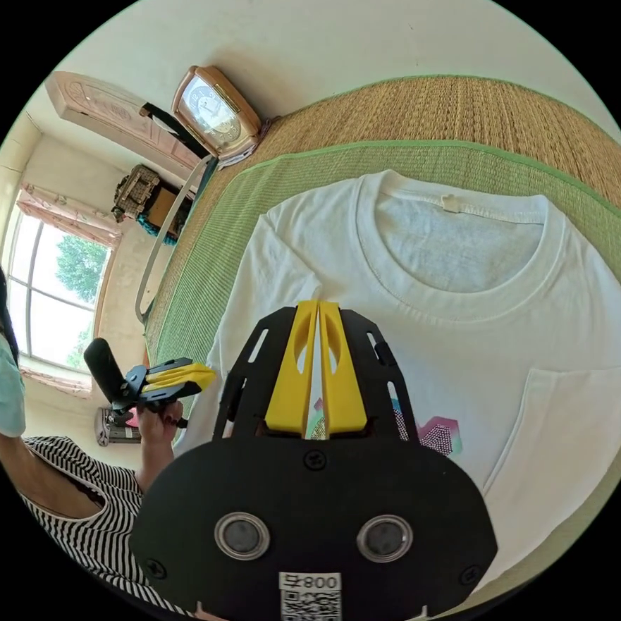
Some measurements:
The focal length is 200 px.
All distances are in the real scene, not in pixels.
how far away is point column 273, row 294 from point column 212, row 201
It comes to 532 millimeters.
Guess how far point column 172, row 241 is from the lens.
Looks like 1686 millimeters.
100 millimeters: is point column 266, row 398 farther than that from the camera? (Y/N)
N
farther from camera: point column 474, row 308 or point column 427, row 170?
Point column 427, row 170 is further away.
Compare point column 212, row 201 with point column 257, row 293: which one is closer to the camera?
Should be point column 257, row 293.
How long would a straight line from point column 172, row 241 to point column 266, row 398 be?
Approximately 2282 millimeters.
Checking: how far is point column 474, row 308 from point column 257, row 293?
Somewhere around 247 millimeters.
